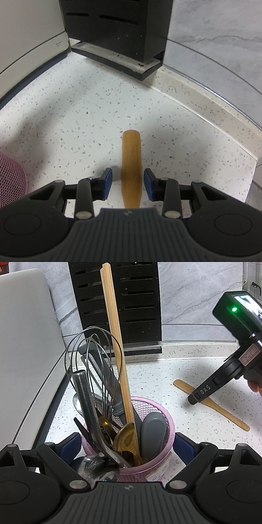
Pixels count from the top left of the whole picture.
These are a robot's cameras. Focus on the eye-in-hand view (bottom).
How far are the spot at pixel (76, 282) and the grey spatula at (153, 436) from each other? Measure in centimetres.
about 28.3 centimetres
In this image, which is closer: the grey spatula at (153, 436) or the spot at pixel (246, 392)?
the grey spatula at (153, 436)
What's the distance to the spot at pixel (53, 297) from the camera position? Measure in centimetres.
about 30.1 centimetres
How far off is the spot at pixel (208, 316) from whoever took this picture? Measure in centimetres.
about 33.1 centimetres
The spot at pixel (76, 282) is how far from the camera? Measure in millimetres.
about 246 millimetres
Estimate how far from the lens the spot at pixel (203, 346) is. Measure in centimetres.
about 36.7 centimetres
